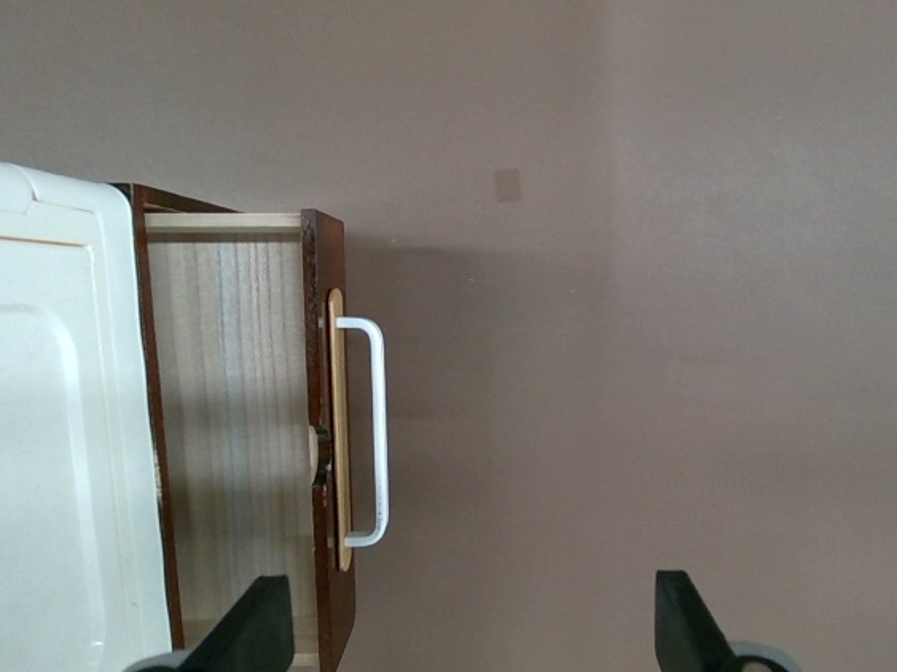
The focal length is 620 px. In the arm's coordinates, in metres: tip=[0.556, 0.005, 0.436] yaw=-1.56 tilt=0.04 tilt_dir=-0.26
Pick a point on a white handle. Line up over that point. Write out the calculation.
White handle: at (359, 539)
Going straight down, the gripper lands at: (494, 354)
Gap right in the picture: about -0.097 m
Gap up in the picture: about -0.115 m
Picture right, in the arm's axes = (cos(yaw), sin(yaw)) = (cos(-1.56), sin(-1.56)) = (0.011, -1.000)
Picture up, in the arm's axes = (-sin(yaw), cos(yaw)) = (1.000, 0.011)
Move = gap right * picture right + gap up * picture up = -0.097 * (0.011, -1.000) + (-0.115) * (1.000, 0.011) = (-0.116, 0.096) m
Goal = tip + move = (0.556, 0.005) + (-0.116, 0.096) = (0.440, 0.101) m
Distance to move = sqrt((-0.116)^2 + 0.096^2) = 0.151 m
Lined up before moving (within 0.02 m)? 0.151 >= 0.02, so no
